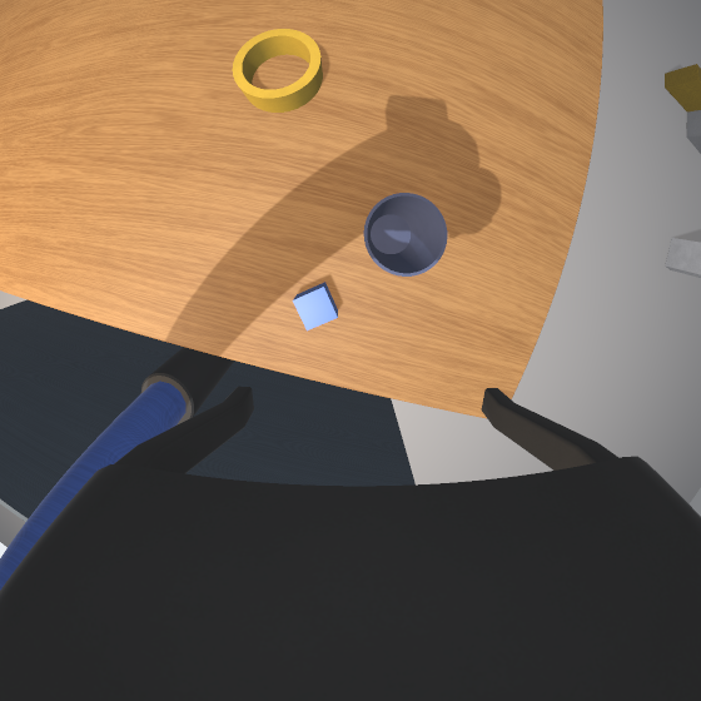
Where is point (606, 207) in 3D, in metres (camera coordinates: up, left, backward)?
(0.673, -1.203, -1.127)

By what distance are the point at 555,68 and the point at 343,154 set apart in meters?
0.352

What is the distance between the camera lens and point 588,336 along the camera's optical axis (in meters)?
1.346

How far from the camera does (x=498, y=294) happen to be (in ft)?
1.318

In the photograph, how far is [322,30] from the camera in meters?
0.276

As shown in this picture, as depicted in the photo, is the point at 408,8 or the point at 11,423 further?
the point at 11,423

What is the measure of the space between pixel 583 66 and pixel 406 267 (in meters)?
0.460

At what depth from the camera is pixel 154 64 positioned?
27.3 cm

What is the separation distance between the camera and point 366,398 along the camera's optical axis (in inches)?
43.85

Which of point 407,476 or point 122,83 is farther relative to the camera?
point 407,476

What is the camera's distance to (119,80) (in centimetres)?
27.3

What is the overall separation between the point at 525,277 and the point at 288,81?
39.2cm

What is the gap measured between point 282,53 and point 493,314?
1.431ft

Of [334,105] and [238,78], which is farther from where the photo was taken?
[334,105]

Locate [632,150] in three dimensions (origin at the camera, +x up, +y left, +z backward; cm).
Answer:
(100.4, -142.0, -101.3)

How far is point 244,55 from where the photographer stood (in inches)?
9.81

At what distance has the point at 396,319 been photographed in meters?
0.410
